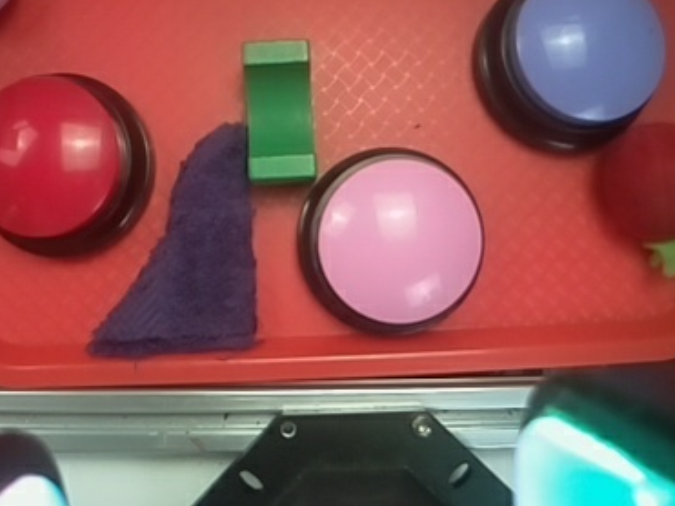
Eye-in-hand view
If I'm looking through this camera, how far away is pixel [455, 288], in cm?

Looks like 26.9 centimetres.

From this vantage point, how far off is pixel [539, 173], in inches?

It's 11.8 inches away.

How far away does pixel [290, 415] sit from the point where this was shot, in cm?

The depth is 27.3 centimetres.

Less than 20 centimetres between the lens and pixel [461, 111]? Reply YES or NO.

NO

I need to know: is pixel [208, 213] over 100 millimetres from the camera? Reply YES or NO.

YES

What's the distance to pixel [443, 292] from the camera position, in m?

About 0.268 metres.

